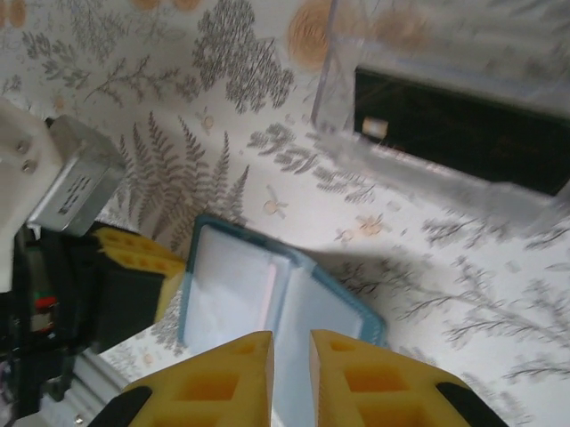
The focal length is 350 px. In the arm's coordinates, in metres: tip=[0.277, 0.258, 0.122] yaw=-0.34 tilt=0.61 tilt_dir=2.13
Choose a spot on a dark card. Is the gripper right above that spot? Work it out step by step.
Dark card: at (535, 141)
Where the gripper would land: (386, 263)
Error right in the picture ≈ 0.061 m
Error up in the picture ≈ 0.058 m
Picture right, in the arm's axes = (cos(yaw), sin(yaw)) = (cos(-0.34), sin(-0.34)) = (0.943, -0.333)
Picture up, in the arm's axes = (-sin(yaw), cos(yaw)) = (0.333, 0.943)
Move = error right * picture right + error up * picture up = 0.061 * (0.943, -0.333) + 0.058 * (0.333, 0.943) = (0.077, 0.034) m
Target = tip + move = (0.277, 0.258) + (0.077, 0.034) = (0.354, 0.292) m
Length of the move = sqrt(0.077^2 + 0.034^2) = 0.084 m
Lined up (within 0.02 m)? 0.084 >= 0.02, so no
